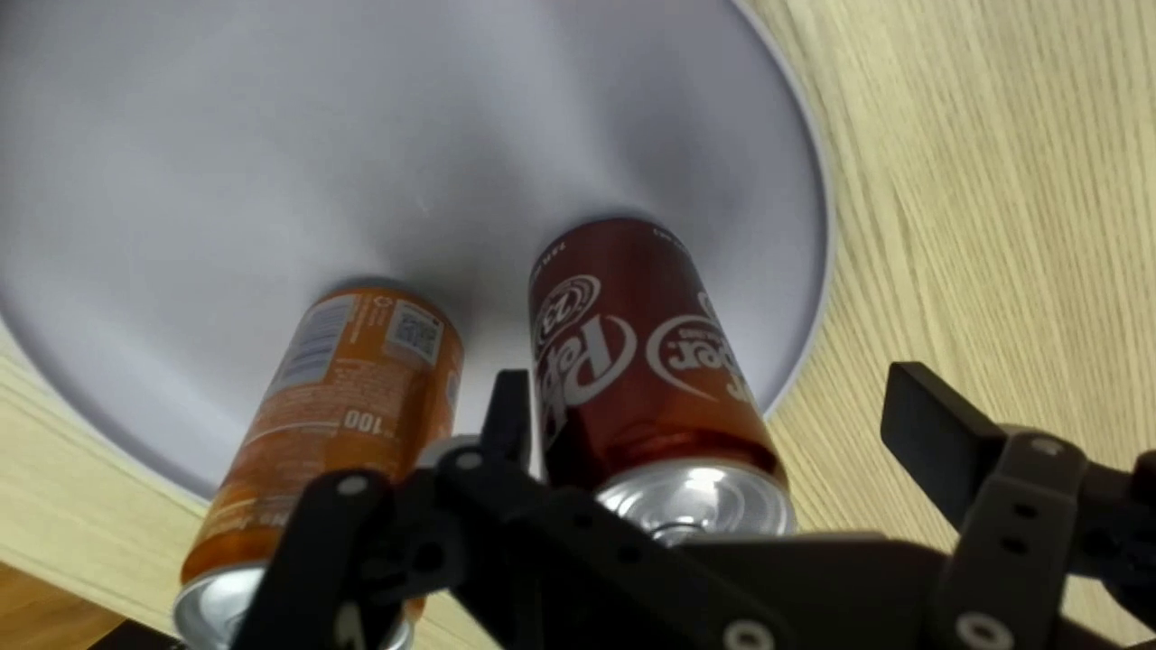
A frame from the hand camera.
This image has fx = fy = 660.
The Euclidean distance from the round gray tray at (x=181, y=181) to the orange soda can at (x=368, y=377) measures 84 millimetres.
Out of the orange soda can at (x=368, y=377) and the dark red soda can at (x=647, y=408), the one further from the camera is the orange soda can.
